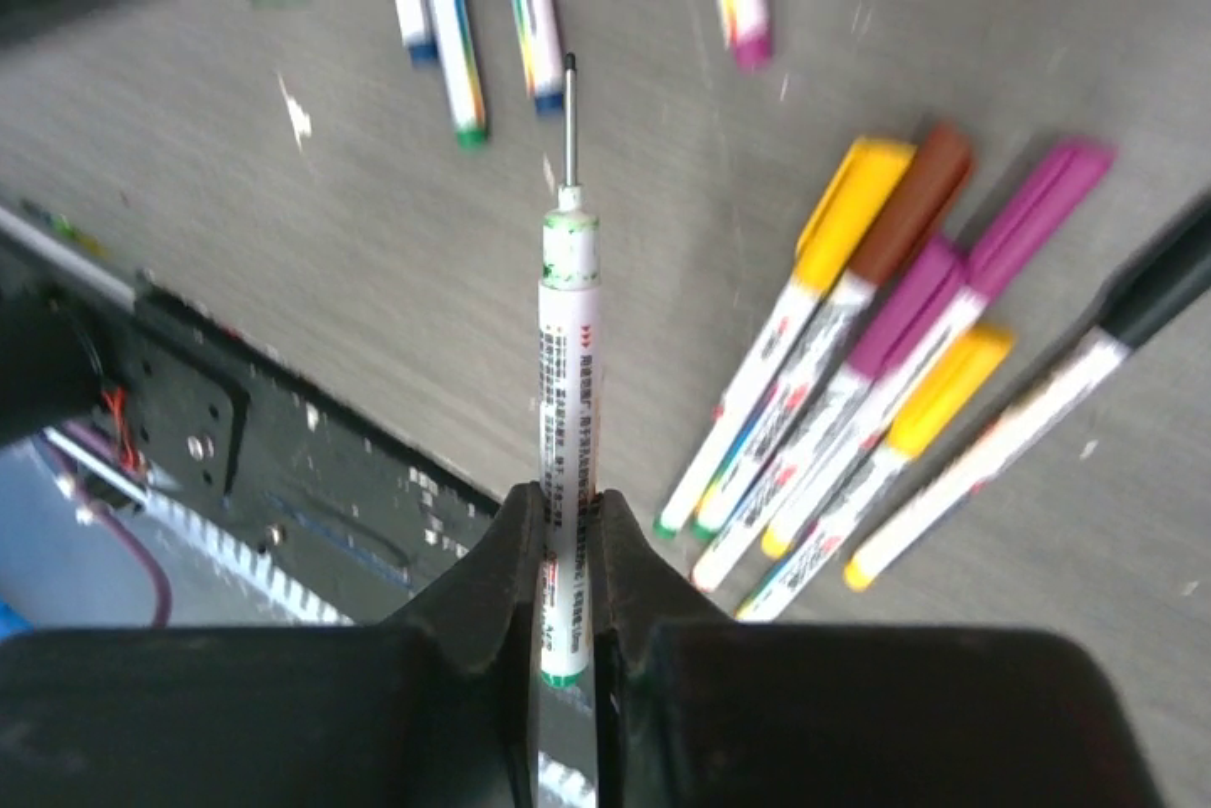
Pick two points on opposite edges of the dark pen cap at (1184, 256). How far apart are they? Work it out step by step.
Real span ≈ 1.7 cm
Endpoints: (1164, 231), (1209, 287)
Span in pixels = sqrt((1209 - 1164)^2 + (287 - 231)^2) = 72 px
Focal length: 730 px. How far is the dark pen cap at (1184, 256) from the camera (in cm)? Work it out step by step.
Depth = focal length * real span / span in pixels = 730 * 1.7 / 72 = 17.2 cm
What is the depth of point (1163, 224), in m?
0.170
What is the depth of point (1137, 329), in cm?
17.2
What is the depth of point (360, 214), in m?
0.260
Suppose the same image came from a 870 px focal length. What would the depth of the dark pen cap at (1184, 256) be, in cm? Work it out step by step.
Depth = focal length * real span / span in pixels = 870 * 1.7 / 72 = 20.5 cm
